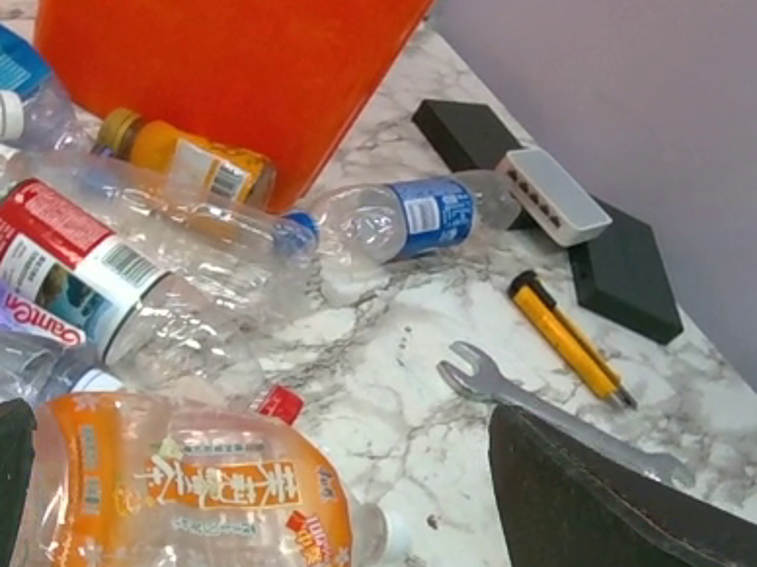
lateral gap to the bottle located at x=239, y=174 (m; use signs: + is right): -0.029
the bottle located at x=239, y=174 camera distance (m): 0.493
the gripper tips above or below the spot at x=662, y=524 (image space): above
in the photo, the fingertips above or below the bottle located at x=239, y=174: below
